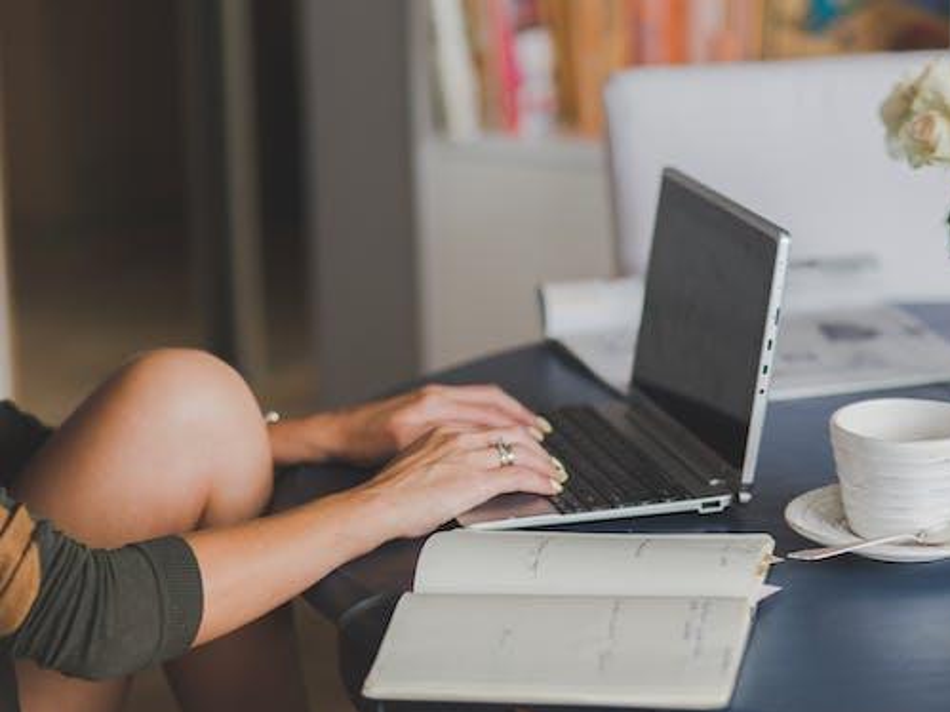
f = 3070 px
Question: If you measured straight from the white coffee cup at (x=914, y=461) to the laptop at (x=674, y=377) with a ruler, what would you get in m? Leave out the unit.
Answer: 0.32

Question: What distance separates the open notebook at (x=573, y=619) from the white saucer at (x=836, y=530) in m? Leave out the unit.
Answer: 0.22

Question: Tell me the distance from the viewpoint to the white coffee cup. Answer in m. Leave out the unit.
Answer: 1.87

